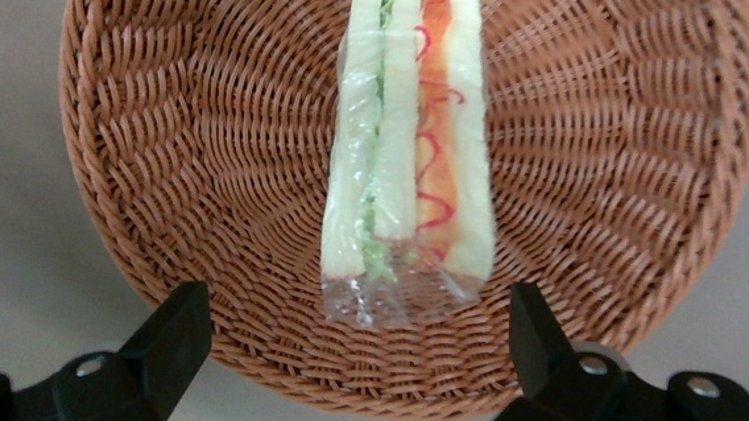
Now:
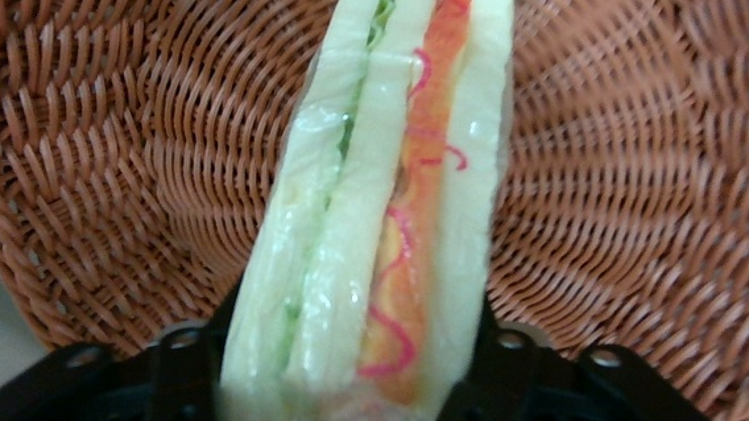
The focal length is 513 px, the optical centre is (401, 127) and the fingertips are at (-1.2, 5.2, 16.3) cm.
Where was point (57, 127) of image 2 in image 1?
[132, 106]
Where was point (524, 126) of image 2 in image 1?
[489, 84]
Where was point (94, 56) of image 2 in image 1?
[157, 51]
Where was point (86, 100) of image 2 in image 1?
[152, 86]
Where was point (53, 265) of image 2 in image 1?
[132, 214]
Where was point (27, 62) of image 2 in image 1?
[113, 56]
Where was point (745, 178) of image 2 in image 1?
[659, 114]
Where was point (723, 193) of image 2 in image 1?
[645, 128]
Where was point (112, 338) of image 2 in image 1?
[177, 273]
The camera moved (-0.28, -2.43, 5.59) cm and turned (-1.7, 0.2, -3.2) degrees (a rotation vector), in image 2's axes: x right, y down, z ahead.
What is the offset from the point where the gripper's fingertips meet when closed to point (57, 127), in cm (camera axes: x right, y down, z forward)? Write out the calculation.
Same point in image 1: (132, 106)
Lens distortion: small
With the camera's turn undone = (132, 106) rotated by (1.7, -0.2, 3.2) degrees = (131, 76)
Shift in x = 131 - 57 = 74 px
Pixels from centre = 131 - 401 = -270 px
Depth = (focal length * move right - pixels from centre * move ahead) / shift = (513 * (-0.28) - (-270) * 5.59) / 74 = (-143.64 - (-1509.3)) / 74 = 1365.66 / 74 = 18.5 cm
Right of the camera = (x - centre x) * depth / focal length = (57 - 401) * 18.5 / 513 = -12.4 cm
Down from the camera = (y - centre y) * depth / focal length = (127 - 127) * 18.5 / 513 = 0.0 cm
Offset = (right, down, depth) - fingertips = (-12.4, 0.0, 18.5) - (-1.2, 5.2, 16.3) = (-11.2, -5.2, 2.2) cm
Would the fingertips close on that exact spot? no
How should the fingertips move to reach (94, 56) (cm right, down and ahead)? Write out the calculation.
Same point in image 1: (157, 51)
Lens distortion: small
With the camera's turn undone = (157, 51) rotated by (1.7, -0.2, 3.2) degrees = (159, 22)
Shift in x = 159 - 94 = 65 px
Pixels from centre = 159 - 401 = -242 px
Depth = (focal length * move right - pixels from centre * move ahead) / shift = (513 * (-0.28) - (-242) * 5.59) / 65 = (-143.64 - (-1352.78)) / 65 = 1209.14 / 65 = 18.6 cm
Right of the camera ≈ -11.3 cm
Down from the camera ≈ -2.6 cm
Offset = (right, down, depth) - fingertips = (-11.3, -2.6, 18.6) - (-1.2, 5.2, 16.3) = (-10.1, -7.8, 2.3) cm
Would the fingertips close on that exact spot? no
